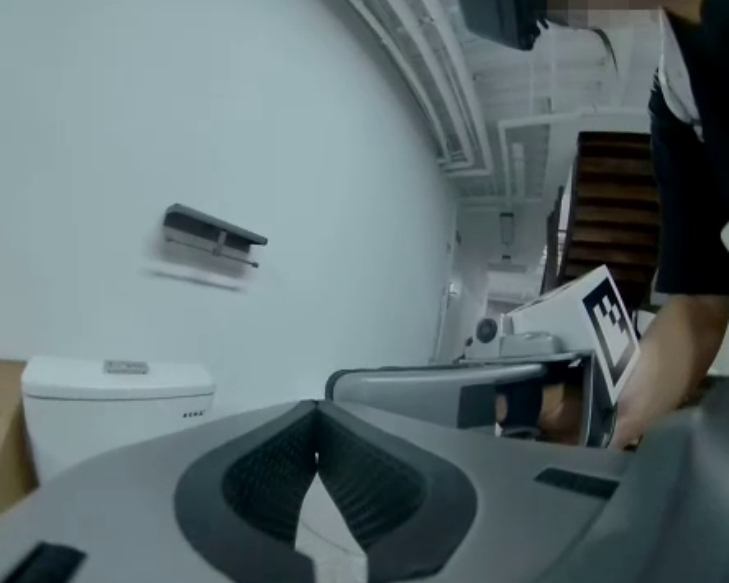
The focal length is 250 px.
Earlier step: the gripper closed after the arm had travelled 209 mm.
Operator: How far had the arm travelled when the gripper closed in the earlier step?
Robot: 209 mm
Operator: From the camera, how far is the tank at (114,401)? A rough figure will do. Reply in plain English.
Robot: Estimated at 10 in.
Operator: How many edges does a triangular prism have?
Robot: Nine edges
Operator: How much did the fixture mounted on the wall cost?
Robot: I can't tell what it cost, because a photo doesn't show the price.
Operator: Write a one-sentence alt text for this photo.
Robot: A wide-angle view past a dark grey gripper shows a white wall with a small fixture, a white toilet tank, and a person's arm near a black-and-white marker.
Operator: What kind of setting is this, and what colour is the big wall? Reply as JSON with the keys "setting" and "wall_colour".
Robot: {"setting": "indoors, with a toilet tank against a wall and a staircase in the background", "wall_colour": "white"}
